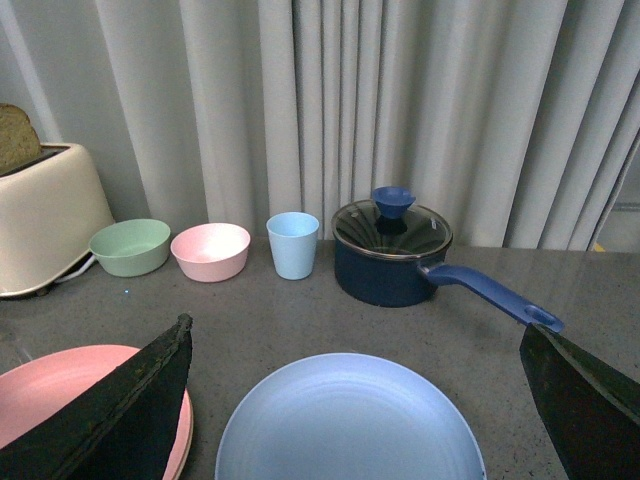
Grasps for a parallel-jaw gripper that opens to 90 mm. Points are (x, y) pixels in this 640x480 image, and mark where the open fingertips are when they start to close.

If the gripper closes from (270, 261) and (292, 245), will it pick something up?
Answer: Yes

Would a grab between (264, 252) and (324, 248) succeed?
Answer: Yes

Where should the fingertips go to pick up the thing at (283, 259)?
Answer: [[261, 251], [323, 253]]

